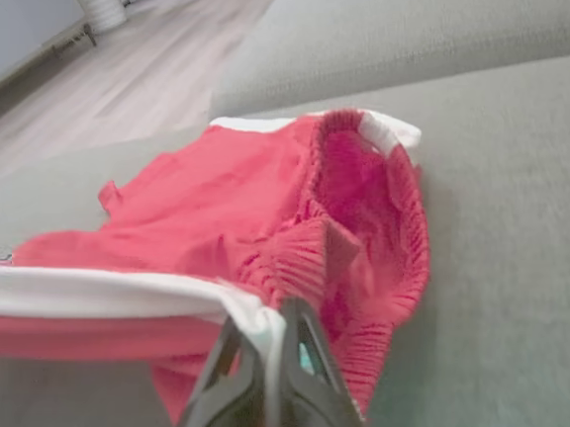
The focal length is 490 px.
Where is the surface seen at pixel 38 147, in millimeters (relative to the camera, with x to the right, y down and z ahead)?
(-949, -252, 1878)

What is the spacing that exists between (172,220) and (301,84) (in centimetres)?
42.3

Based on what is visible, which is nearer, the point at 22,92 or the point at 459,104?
the point at 459,104

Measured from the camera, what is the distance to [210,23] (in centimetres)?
263.9

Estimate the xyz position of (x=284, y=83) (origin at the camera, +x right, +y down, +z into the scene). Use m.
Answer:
(-0.001, -0.164, 0.647)

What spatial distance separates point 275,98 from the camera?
0.652m

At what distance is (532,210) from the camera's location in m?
0.243

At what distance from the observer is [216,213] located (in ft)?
0.798

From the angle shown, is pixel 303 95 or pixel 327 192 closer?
pixel 327 192

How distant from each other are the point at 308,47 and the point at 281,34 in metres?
0.081

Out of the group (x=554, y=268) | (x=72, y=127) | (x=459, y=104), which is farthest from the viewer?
(x=72, y=127)

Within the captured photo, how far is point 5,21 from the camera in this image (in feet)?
8.193

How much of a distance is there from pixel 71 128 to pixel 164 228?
189.5 centimetres

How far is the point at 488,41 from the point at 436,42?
54 millimetres

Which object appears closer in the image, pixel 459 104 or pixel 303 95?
pixel 459 104

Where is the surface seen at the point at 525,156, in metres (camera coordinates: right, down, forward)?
(0.133, -0.031, 0.279)

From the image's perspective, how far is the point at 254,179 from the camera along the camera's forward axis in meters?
0.260

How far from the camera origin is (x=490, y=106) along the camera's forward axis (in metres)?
0.344

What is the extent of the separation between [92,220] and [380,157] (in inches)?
9.74

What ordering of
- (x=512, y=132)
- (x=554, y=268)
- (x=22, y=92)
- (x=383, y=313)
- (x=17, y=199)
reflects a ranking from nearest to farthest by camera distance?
(x=383, y=313) → (x=554, y=268) → (x=512, y=132) → (x=17, y=199) → (x=22, y=92)

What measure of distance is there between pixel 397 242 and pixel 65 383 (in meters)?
0.190

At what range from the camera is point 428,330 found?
206 millimetres

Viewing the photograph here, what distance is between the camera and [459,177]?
0.282m
